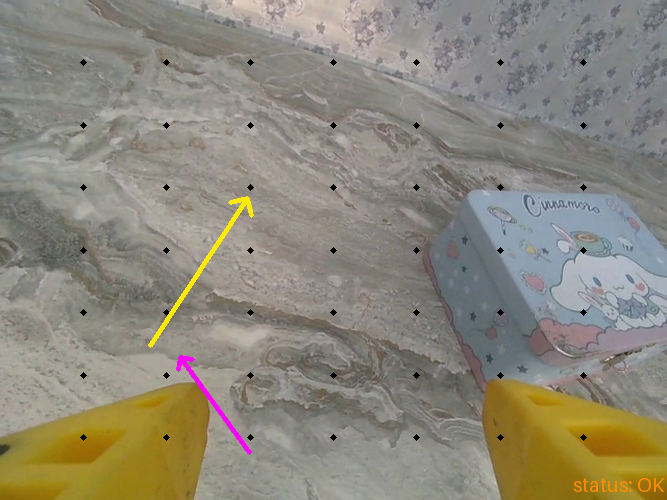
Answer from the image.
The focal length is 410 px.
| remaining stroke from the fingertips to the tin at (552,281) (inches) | 6.2 |
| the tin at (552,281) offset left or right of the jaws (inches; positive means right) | 5.2 |
